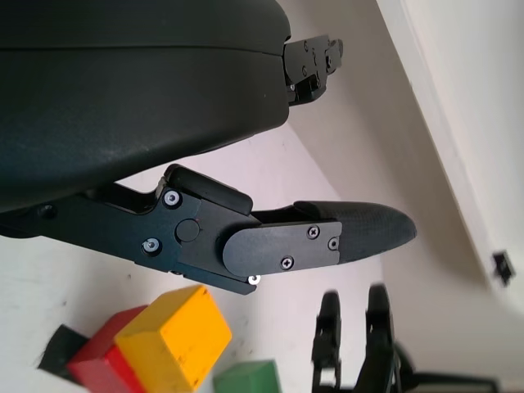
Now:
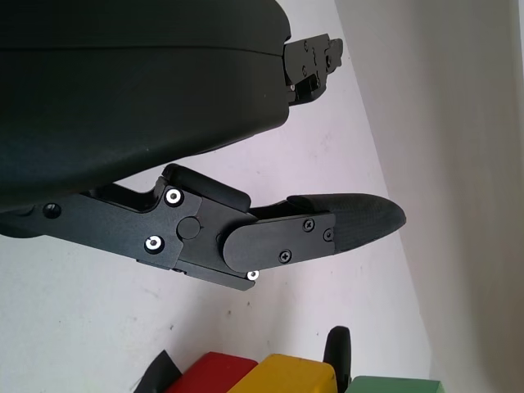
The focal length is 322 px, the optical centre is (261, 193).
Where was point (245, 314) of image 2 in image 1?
[149, 273]
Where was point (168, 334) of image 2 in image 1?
[62, 310]
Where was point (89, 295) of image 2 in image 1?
out of view
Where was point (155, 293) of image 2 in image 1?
[34, 280]
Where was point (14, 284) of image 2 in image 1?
out of view
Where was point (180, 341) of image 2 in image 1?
[78, 313]
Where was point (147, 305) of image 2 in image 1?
[29, 292]
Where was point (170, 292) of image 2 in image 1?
[53, 275]
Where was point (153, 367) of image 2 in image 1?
[54, 341]
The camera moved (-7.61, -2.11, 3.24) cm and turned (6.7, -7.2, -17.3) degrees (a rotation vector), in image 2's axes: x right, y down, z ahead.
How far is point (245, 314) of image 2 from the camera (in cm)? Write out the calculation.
In image 1: (149, 273)
Lens distortion: small
With the camera's turn undone = (149, 273) rotated by (-6.7, 7.2, 17.3) degrees = (166, 279)
Parallax in x = 166 − 245 = -79 px
Pixels from centre = 166 − 261 = -95 px
Depth = (focal length × move right − pixels from centre × move ahead) / parallax = (322 × (-7.61) − (-95) × 3.24) / (-79) = (-2450.42 − (-307.8)) / (-79) = -2142.62 / (-79) = 27.1 cm
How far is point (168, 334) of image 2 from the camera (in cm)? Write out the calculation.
In image 1: (62, 310)
Lens distortion: small
With the camera's turn undone = (62, 310) rotated by (-6.7, 7.2, 17.3) degrees = (78, 286)
Parallax in x = 78 − 168 = -90 px
Pixels from centre = 78 − 261 = -183 px
Depth = (focal length × move right − pixels from centre × move ahead) / parallax = (322 × (-7.61) − (-183) × 3.24) / (-90) = (-2450.42 − (-592.92)) / (-90) = -1857.5 / (-90) = 20.6 cm
